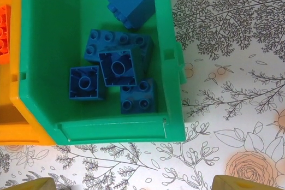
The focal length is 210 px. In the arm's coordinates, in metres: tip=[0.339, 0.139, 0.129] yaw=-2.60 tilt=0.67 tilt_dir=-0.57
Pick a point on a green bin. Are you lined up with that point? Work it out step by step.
Green bin: at (37, 55)
Spot straight below the gripper: (172, 159)
Gap right in the picture ≈ -0.093 m
Gap up in the picture ≈ 0.088 m
Picture right, in the arm's axes = (cos(yaw), sin(yaw)) = (cos(-2.60), sin(-2.60)) = (-0.857, -0.516)
Picture up, in the arm's axes = (-sin(yaw), cos(yaw)) = (0.516, -0.857)
Move = gap right × picture right + gap up × picture up = -0.093 × (-0.857, -0.516) + 0.088 × (0.516, -0.857) = (0.125, -0.027) m
New position = tip + move = (0.339, 0.139) + (0.125, -0.027) = (0.464, 0.112) m
Distance to move = √(0.125² + (-0.027)²) = 0.128 m
Lined up (within 0.02 m)? 0.128 ≥ 0.02, so no
